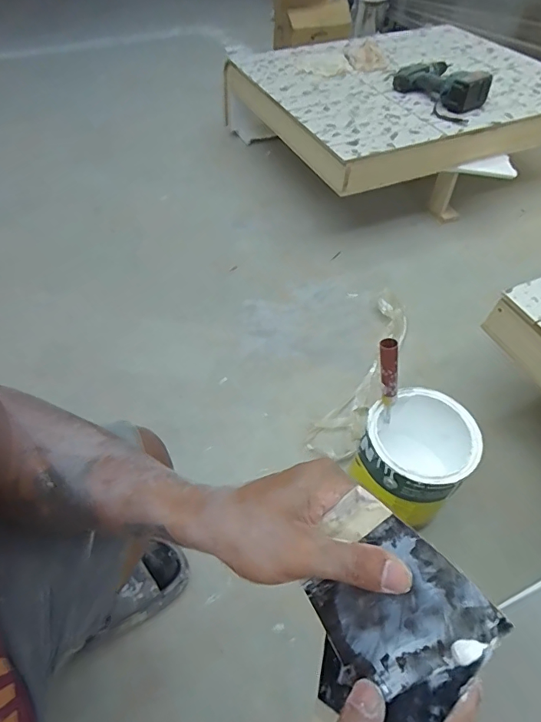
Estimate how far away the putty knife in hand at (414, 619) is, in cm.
27.1
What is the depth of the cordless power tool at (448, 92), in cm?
127.4
